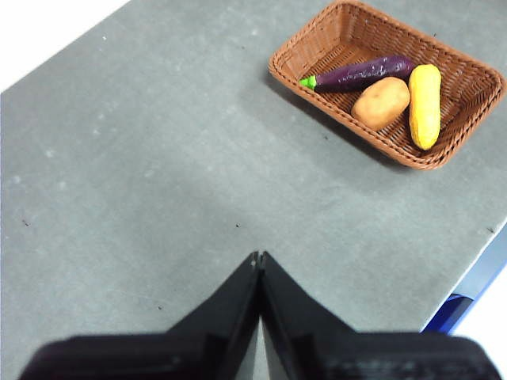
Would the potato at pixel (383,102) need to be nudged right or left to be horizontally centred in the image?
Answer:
left
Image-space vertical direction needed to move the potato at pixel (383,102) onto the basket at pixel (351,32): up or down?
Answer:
up
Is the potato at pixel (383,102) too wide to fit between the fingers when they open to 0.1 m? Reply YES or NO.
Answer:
NO
